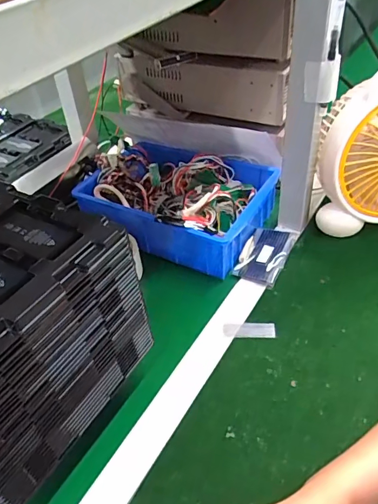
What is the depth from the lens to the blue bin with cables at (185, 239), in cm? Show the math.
Edge pixels: (95, 171), (263, 226)
Actual size parallel to the image plane ≈ 29.4 cm
Apparent size = √((263 - 95)² + (226 - 171)²) = 177 px
Focal length ≈ 430 px
Depth = focal length × actual size / apparent size = 430 × 29.4 / 177 = 71.4 cm
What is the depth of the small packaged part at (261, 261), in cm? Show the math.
Edge pixels: (278, 228), (251, 281)
Actual size parallel to the image plane ≈ 9.1 cm
Apparent size = √((278 - 251)² + (281 - 228)²) = 59 px
Depth = focal length × actual size / apparent size = 430 × 9.1 / 59 = 66.3 cm
